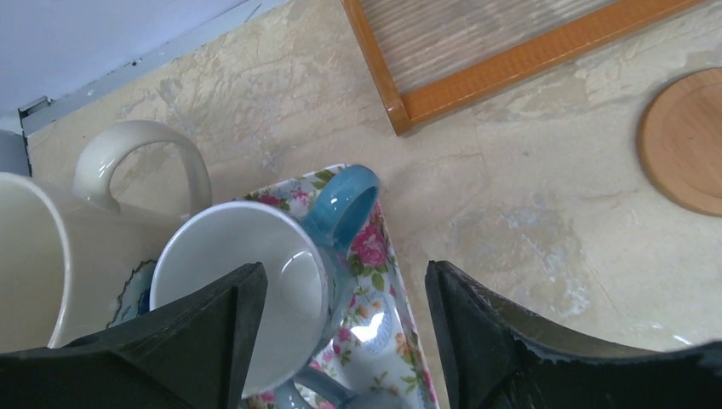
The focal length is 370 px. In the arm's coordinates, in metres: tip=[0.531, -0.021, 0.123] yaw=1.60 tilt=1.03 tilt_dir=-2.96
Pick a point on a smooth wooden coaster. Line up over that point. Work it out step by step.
Smooth wooden coaster: at (680, 129)
Where the gripper would land: (388, 271)
Gap right in the picture ≈ 0.176 m
Gap up in the picture ≈ 0.083 m
Picture right, in the arm's axes = (cos(yaw), sin(yaw)) = (cos(1.60), sin(1.60)) = (-0.029, 1.000)
Picture up, in the arm's axes = (-sin(yaw), cos(yaw)) = (-1.000, -0.029)
Move = gap right · picture right + gap up · picture up = 0.176 · (-0.029, 1.000) + 0.083 · (-1.000, -0.029) = (-0.088, 0.174) m
Target = tip + move = (0.531, -0.021) + (-0.088, 0.174) = (0.443, 0.153) m
Length of the move = √((-0.088)² + 0.174²) = 0.195 m
Lined up already (within 0.02 m)? 0.195 ≥ 0.02, so no
